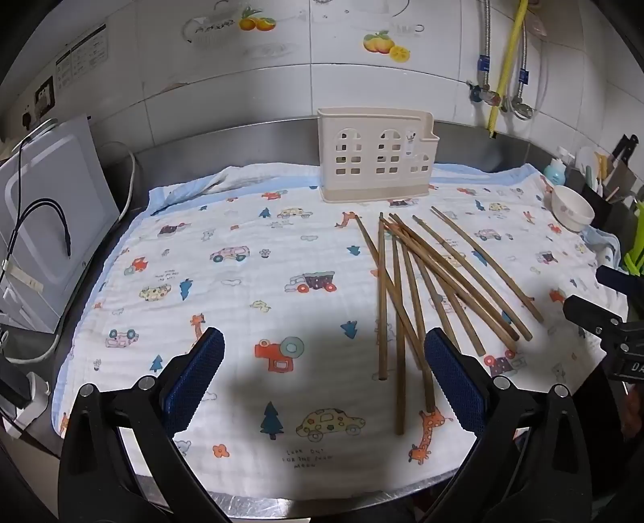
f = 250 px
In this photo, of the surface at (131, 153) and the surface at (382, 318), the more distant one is the surface at (131, 153).
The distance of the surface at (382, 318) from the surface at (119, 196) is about 0.54 m.
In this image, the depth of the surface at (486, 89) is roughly 0.36 m.
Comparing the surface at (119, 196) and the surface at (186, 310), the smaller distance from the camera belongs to the surface at (186, 310).
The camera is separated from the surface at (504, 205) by 0.39 m.
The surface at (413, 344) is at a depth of 0.21 m.
